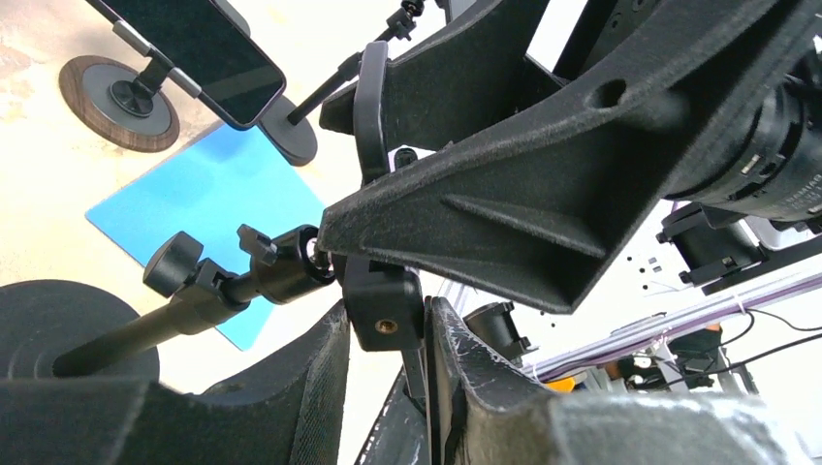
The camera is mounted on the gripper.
<question>If the phone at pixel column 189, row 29 slid a bit rightward in the camera's view, would the room between it and the gripper become smaller or larger?</question>
<answer>Smaller.</answer>
<question>To reach the phone from the image centre, should the gripper move away from or towards the image's left edge?</question>
<answer>Towards.</answer>
<question>Sliding the camera sideways to get the stand at pixel column 115, row 99 out of the shot quickest, which way should it move, right or left?</question>
<answer>Right.</answer>
